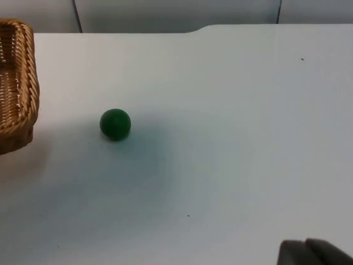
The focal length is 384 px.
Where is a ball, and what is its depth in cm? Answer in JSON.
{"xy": [115, 124], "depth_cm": 53.2}
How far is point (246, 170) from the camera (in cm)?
50.2
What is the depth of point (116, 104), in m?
0.611
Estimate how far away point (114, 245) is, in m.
0.445
